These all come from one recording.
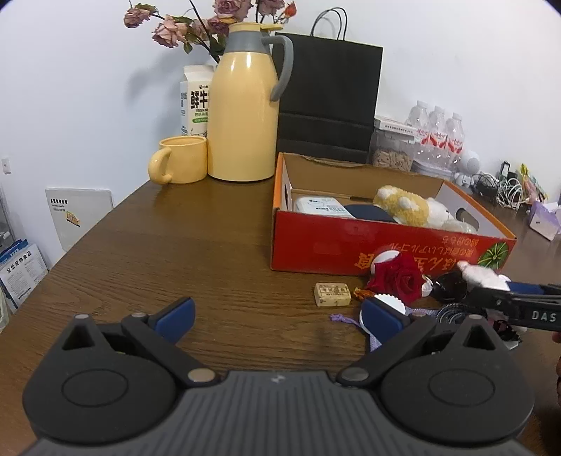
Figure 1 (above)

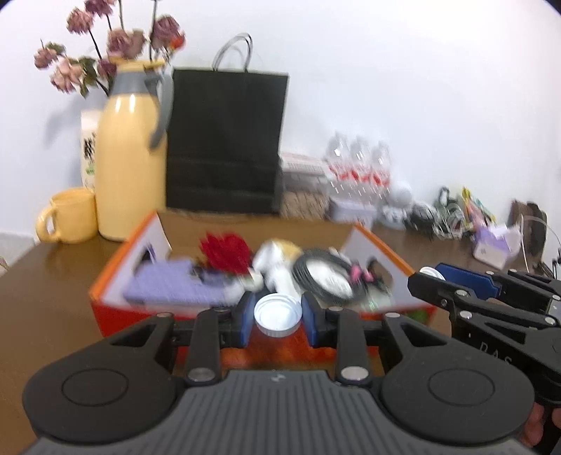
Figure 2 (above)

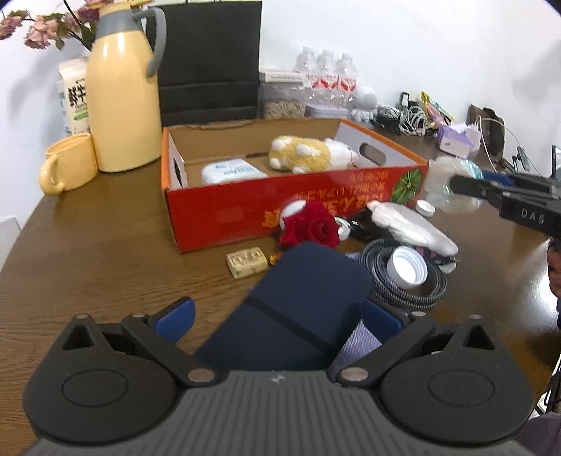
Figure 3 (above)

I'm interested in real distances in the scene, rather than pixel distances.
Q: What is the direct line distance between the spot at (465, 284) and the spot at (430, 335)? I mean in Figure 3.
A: 21.6 centimeters
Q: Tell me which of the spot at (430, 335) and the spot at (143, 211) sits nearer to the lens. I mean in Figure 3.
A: The spot at (430, 335)
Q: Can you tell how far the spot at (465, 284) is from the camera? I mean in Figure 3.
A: 23.3 centimeters
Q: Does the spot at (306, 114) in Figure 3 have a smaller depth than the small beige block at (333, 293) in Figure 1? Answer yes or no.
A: No
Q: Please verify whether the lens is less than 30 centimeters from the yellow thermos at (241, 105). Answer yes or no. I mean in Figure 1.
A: No
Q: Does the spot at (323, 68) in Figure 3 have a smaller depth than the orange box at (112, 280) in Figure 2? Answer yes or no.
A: No
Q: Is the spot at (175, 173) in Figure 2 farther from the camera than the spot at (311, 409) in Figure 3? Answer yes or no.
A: Yes
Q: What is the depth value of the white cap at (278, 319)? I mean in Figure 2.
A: 13.4 centimeters
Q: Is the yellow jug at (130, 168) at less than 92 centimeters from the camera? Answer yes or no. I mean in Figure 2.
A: Yes
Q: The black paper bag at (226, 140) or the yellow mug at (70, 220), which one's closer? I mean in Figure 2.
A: The yellow mug
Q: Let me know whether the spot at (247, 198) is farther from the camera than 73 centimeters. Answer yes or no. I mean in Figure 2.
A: No
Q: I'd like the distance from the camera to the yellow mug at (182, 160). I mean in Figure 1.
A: 45.0 centimeters
